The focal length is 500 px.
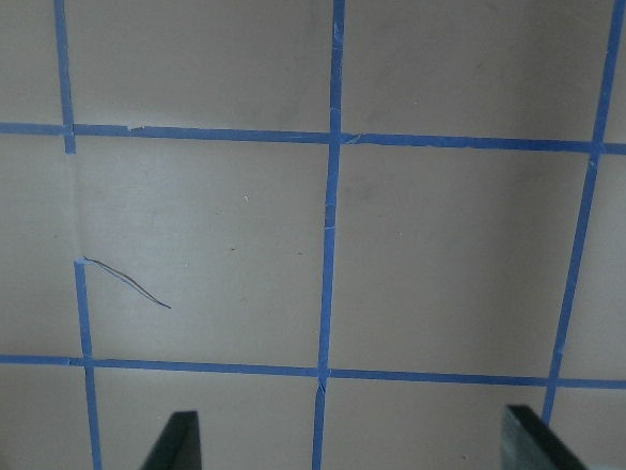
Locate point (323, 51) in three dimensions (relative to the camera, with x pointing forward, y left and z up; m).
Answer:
(0.438, -0.009, 0.161)

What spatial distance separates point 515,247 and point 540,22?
201 mm

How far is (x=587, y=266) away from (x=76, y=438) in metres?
0.564

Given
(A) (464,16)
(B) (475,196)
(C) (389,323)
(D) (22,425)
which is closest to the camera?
(A) (464,16)

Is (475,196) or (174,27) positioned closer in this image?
(174,27)

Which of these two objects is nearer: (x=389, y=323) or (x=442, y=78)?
(x=442, y=78)

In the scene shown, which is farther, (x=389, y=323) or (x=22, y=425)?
(x=22, y=425)

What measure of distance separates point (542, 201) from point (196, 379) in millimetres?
388

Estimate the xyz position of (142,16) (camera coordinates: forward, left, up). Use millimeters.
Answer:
(434, 148, 190)

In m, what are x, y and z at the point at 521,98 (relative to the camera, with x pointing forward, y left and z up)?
(0.444, -0.186, 0.121)

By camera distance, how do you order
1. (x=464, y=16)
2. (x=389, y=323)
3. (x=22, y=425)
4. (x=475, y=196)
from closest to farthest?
1. (x=464, y=16)
2. (x=475, y=196)
3. (x=389, y=323)
4. (x=22, y=425)

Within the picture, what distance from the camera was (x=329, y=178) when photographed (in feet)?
1.529

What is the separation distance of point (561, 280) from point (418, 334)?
148mm

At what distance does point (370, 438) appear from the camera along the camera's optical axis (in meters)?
0.534

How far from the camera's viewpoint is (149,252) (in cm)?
48.7

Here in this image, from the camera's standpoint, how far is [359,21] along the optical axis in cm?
43.2

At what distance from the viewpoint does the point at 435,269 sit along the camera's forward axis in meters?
0.486

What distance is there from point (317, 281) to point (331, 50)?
215 millimetres

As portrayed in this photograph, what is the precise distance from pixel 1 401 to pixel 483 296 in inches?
20.52

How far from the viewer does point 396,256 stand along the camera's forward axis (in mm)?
483

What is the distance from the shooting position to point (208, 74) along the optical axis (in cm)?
44.5

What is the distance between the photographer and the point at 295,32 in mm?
435

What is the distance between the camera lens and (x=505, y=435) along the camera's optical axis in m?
0.142
